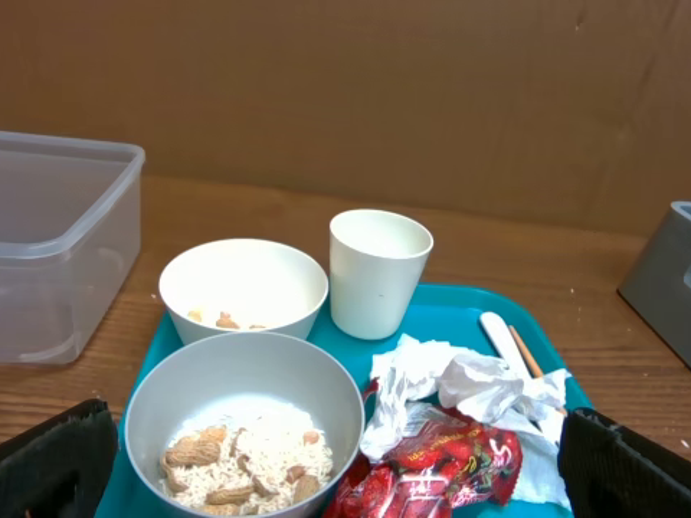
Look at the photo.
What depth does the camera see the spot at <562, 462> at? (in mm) 96 mm
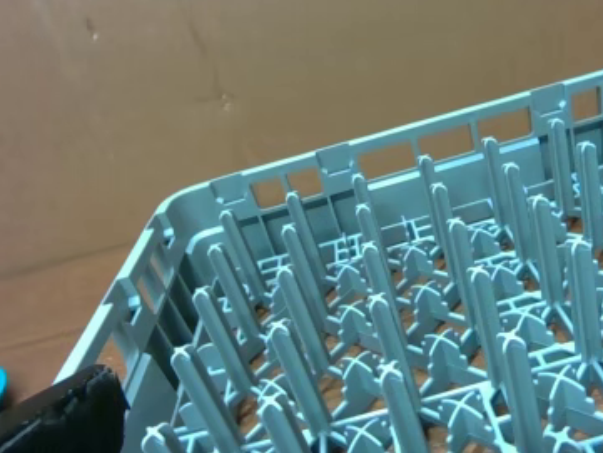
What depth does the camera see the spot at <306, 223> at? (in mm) 450 mm
